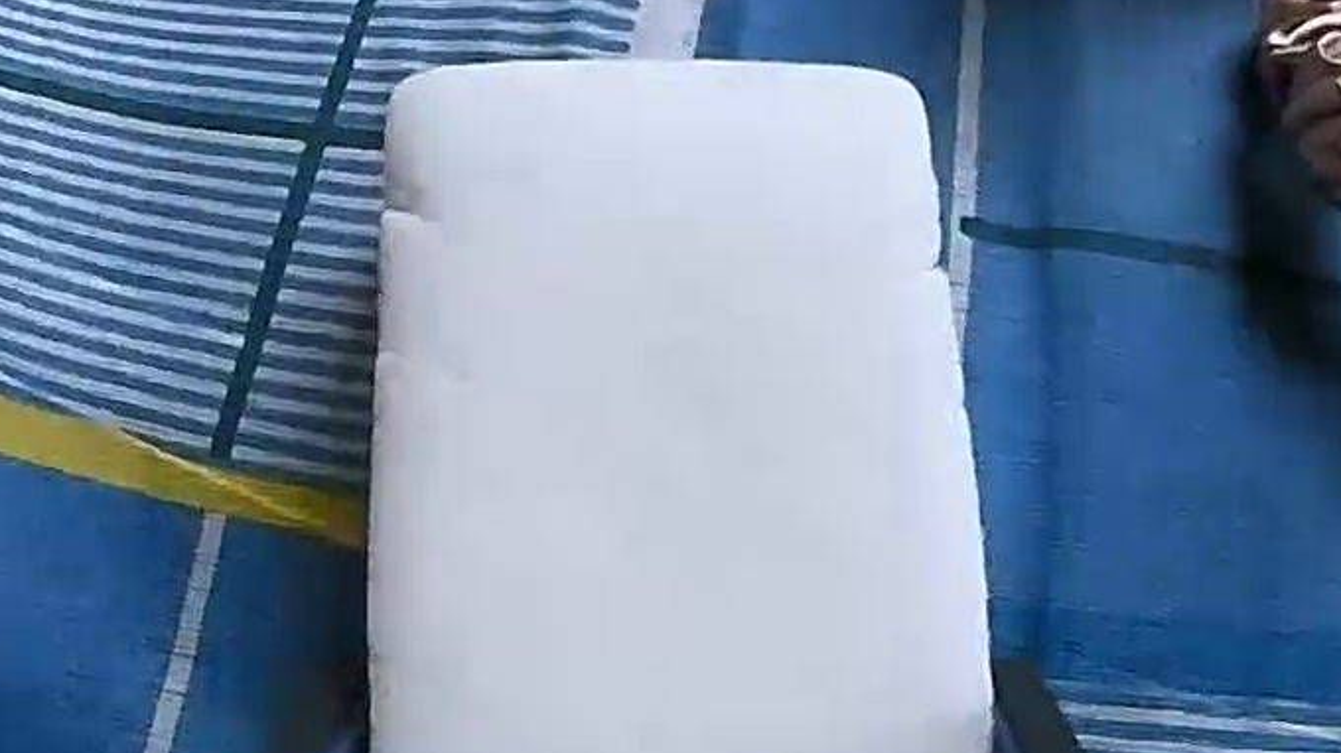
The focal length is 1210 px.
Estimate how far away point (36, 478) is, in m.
0.129
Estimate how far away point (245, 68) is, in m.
0.148
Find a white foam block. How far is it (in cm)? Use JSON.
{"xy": [677, 545], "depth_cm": 10.5}
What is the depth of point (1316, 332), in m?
0.128
